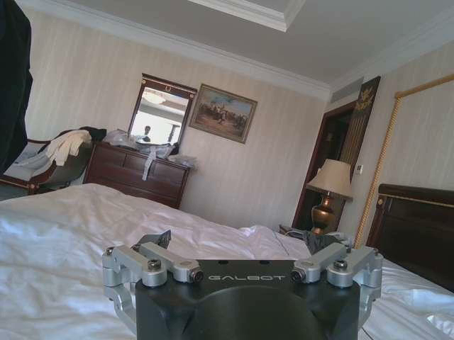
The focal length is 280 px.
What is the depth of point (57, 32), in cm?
365.3
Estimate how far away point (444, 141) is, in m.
1.77
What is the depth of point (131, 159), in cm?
327.5
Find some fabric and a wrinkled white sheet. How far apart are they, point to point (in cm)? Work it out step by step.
Fabric: at (65, 145), depth ≈ 292.5 cm
Wrinkled white sheet: at (55, 234), depth ≈ 85.1 cm
Gap in the image plane ≈ 124.9 cm
Depth gap = 292.5 - 85.1 = 207.4 cm
Straight-line distance = sqrt(gap in the image plane^2 + depth gap^2) = sqrt(124.9^2 + 207.4^2) = 242.1 cm
